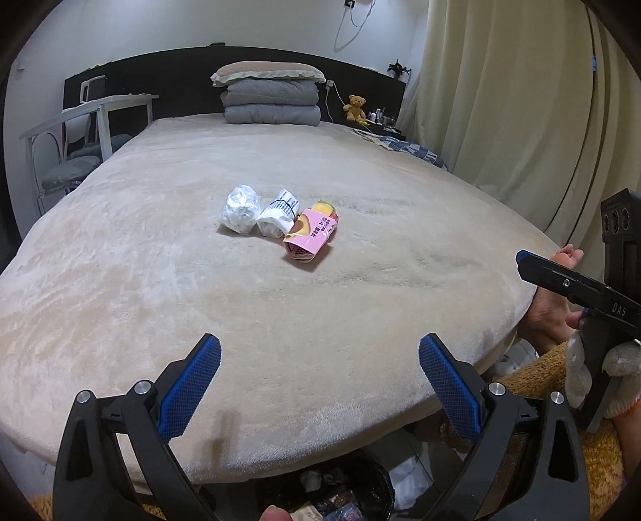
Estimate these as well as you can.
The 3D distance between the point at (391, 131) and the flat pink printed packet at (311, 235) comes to 2.03 m.
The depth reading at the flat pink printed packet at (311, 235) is 0.27 m.
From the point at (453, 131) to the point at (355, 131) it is 0.73 m.
